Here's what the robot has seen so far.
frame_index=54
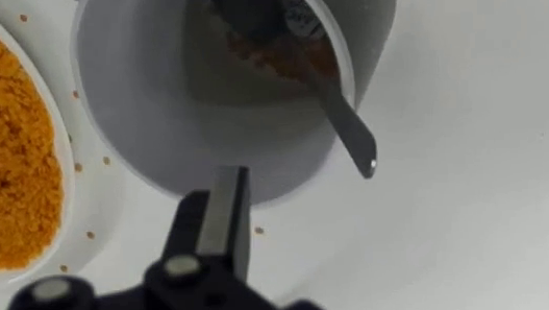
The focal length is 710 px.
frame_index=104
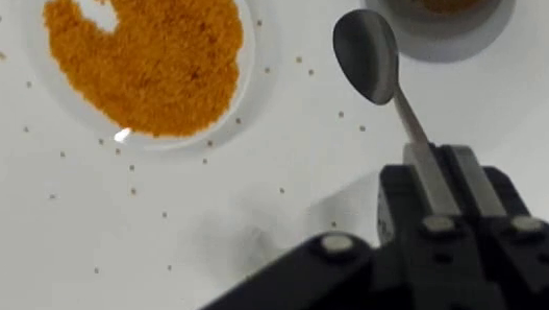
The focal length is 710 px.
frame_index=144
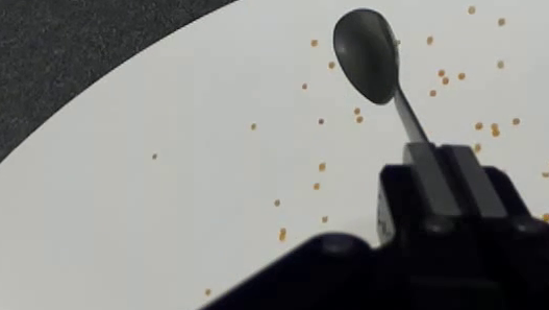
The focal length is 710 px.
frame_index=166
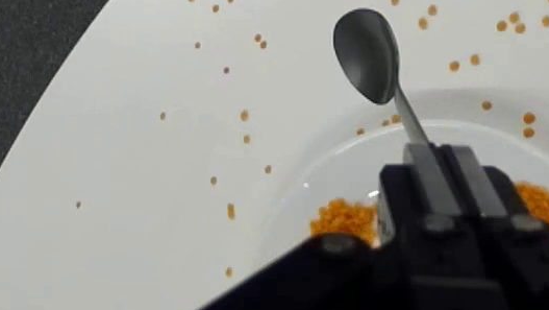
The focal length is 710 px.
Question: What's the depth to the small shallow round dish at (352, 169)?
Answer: It's roughly 0.334 metres from the lens.

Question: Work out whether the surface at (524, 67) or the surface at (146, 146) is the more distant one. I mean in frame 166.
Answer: The surface at (146, 146) sits farther back.

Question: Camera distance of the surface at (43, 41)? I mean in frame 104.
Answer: Its depth is about 0.563 metres.

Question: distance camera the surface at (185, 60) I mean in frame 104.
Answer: I'd estimate 0.532 metres.

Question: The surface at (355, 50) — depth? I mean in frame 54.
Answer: The camera is 0.200 metres from the surface at (355, 50).

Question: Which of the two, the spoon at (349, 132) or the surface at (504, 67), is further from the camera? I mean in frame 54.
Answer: The surface at (504, 67), it's more distant.

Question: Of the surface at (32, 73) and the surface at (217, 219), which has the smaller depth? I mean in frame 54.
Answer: Pretty sure it's the surface at (217, 219).

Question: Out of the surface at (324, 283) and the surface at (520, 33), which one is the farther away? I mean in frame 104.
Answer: The more distant is the surface at (520, 33).

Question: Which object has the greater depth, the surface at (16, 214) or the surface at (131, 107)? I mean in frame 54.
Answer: The farther one is the surface at (16, 214).

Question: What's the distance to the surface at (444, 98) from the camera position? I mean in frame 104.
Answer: That's 0.511 metres.

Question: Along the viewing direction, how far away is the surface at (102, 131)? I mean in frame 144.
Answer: I'd estimate 0.583 metres.

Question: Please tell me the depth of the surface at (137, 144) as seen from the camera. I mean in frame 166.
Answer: That's 0.442 metres.

